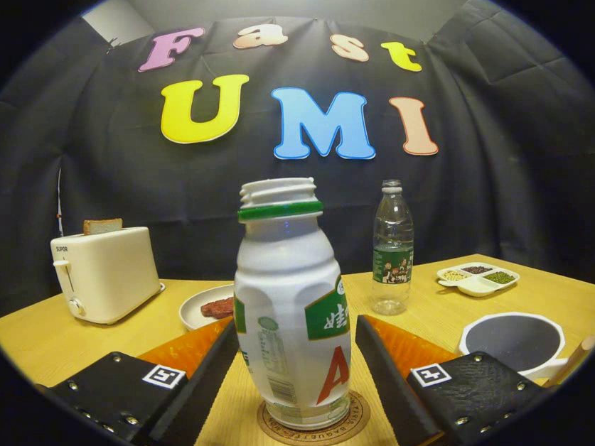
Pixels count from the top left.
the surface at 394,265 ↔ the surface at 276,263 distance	22.3 cm
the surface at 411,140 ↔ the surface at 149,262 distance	88.9 cm
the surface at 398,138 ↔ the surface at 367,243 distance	44.4 cm
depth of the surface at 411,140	72.2 cm
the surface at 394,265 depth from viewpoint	26.9 cm
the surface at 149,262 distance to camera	39.4 cm
